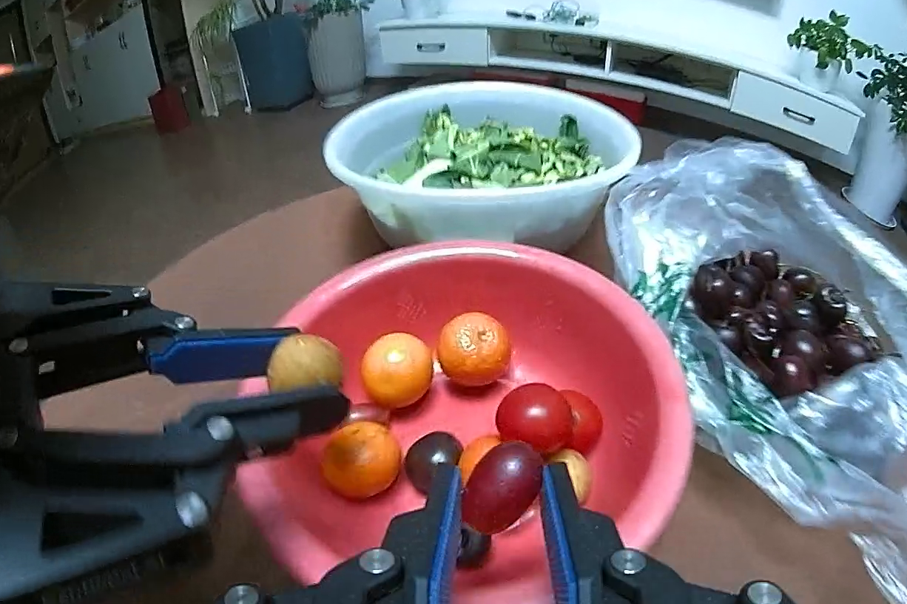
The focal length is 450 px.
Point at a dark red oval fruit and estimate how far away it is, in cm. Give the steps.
Pixel: (501, 487)
Endpoints: (472, 470), (532, 505)
Size in the image = √((532 - 472)² + (505 - 470)²) = 69 px
Actual size ≈ 1.9 cm
Distance = focal length × actual size / size in the image = 450 × 1.9 / 69 = 12.4 cm
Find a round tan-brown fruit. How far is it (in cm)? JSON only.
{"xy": [305, 362], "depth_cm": 13.9}
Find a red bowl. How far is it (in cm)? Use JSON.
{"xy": [572, 307], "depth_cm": 23.4}
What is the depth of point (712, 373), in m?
0.199
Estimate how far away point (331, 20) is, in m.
1.496
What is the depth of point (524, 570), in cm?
16.2
